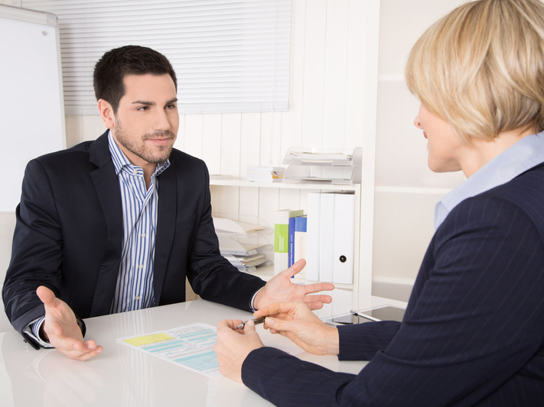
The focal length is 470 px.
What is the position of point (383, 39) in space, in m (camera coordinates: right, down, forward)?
(0.49, -0.72, 2.03)

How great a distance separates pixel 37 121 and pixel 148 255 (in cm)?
156

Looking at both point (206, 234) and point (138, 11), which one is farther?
point (138, 11)

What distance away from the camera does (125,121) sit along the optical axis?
160 centimetres

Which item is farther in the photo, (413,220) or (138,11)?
(138,11)

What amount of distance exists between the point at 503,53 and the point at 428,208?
57.2 inches

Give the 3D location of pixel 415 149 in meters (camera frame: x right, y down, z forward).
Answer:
(0.63, -0.24, 2.05)

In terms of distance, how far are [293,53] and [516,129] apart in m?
1.93

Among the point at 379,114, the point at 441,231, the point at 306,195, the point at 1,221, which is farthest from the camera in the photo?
the point at 306,195

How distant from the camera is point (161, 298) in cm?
164

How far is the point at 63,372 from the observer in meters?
0.91

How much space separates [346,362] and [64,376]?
565mm

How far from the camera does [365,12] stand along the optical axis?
2.38 meters

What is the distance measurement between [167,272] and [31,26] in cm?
193

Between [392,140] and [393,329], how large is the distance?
1186mm

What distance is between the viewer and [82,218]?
145cm

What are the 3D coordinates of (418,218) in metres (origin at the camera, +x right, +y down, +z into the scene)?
(0.65, 0.06, 2.07)

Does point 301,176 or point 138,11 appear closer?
point 301,176

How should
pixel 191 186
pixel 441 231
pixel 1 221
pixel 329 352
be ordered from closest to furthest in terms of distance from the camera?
pixel 441 231 → pixel 329 352 → pixel 1 221 → pixel 191 186

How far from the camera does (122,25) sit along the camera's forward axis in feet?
9.27

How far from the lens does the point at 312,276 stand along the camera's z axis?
7.14 ft

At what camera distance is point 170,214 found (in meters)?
1.64

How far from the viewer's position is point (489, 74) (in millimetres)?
678
